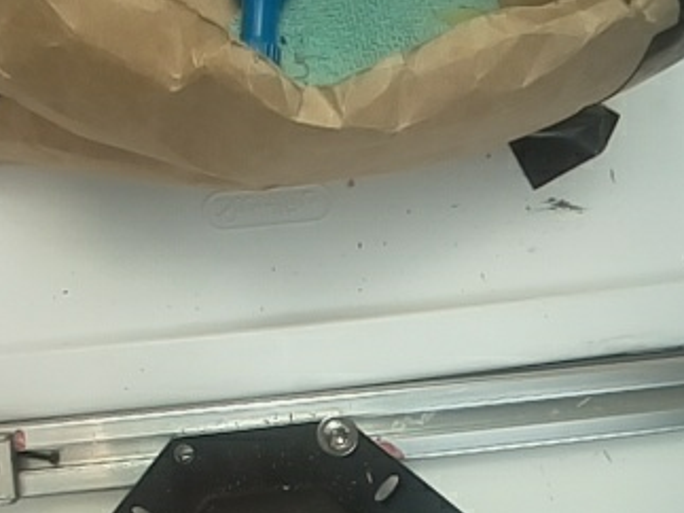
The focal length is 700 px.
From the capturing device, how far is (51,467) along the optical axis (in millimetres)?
240

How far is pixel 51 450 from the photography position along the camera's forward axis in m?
0.240

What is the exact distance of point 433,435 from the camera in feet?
0.863

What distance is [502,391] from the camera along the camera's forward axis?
269 millimetres

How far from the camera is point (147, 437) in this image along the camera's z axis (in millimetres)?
246
